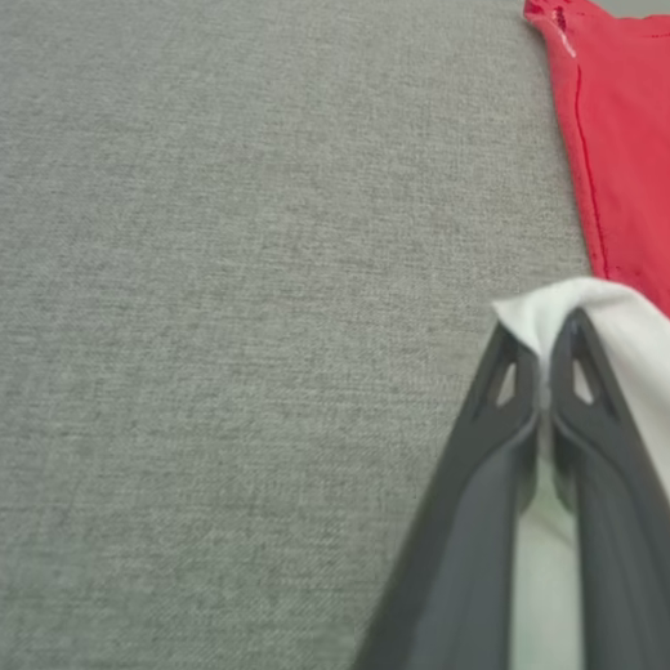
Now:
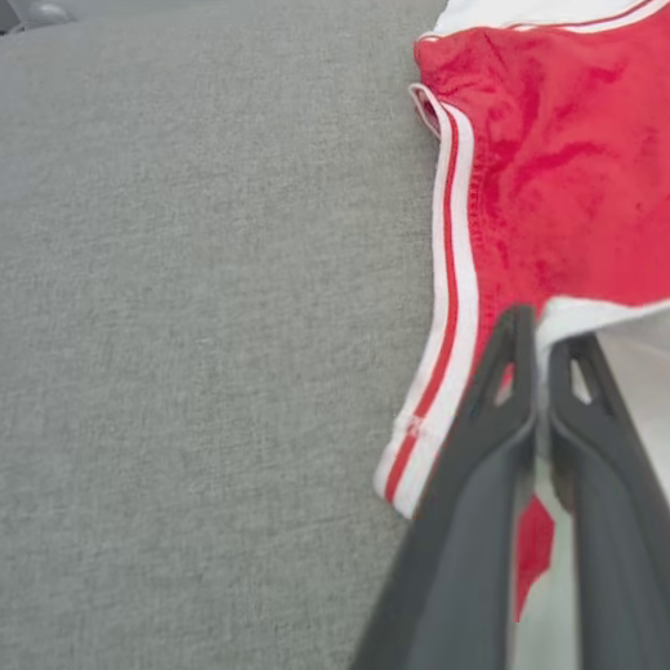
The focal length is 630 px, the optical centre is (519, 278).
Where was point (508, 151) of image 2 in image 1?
moved
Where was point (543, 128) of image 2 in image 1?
moved
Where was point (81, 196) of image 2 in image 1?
out of view
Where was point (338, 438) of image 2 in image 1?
[162, 533]
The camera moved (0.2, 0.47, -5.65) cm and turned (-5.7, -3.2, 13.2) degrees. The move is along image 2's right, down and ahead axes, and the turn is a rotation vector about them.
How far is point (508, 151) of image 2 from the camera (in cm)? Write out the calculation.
Match in image 1: it moved, so can't triangulate
Estimated depth ~ 25.1 cm
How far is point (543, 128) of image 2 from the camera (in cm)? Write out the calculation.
Match in image 1: it moved, so can't triangulate
Estimated depth ~ 25.6 cm
